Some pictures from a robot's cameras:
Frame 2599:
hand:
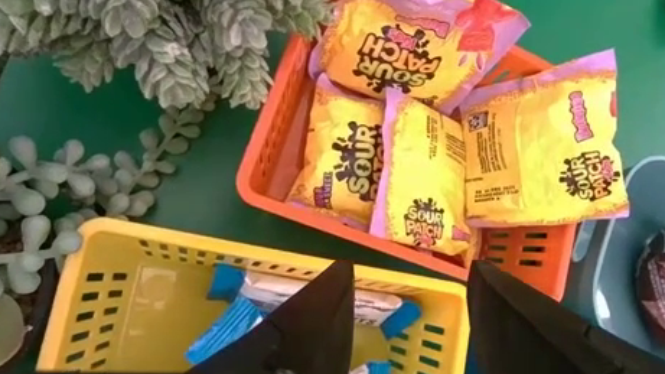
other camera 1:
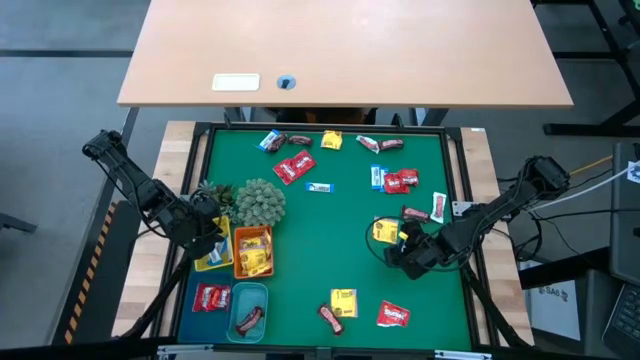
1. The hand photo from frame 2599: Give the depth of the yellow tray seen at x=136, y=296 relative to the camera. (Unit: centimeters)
Around 21.0 cm
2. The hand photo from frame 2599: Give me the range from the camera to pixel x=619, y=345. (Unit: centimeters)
Around 6.2 cm
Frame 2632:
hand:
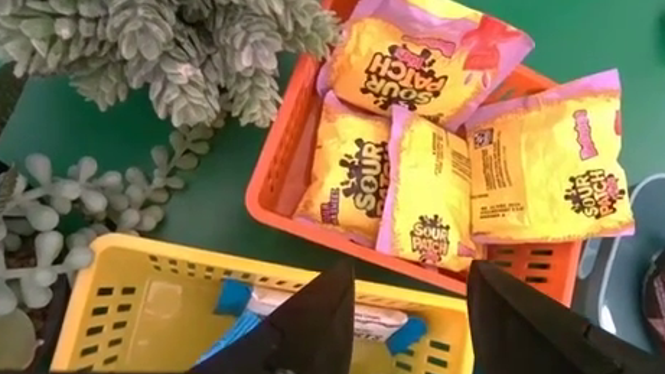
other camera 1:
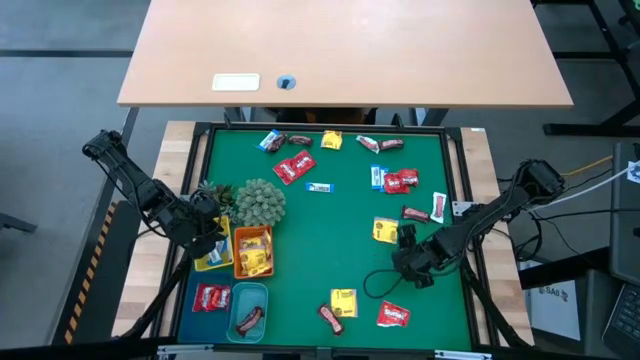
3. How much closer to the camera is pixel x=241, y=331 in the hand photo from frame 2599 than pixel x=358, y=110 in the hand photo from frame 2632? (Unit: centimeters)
6.0 cm
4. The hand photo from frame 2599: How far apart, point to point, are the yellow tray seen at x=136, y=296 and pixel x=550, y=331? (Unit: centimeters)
Around 18.8 cm
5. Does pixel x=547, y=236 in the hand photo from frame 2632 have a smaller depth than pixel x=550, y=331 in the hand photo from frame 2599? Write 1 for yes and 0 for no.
0
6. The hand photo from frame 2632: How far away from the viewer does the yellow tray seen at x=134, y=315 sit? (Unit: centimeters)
Around 20.8 cm
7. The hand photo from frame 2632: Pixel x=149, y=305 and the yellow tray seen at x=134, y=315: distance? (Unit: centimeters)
Around 0.7 cm
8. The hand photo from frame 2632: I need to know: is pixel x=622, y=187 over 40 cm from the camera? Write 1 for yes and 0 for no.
0
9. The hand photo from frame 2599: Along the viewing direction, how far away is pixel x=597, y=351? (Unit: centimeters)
Around 6.0 cm
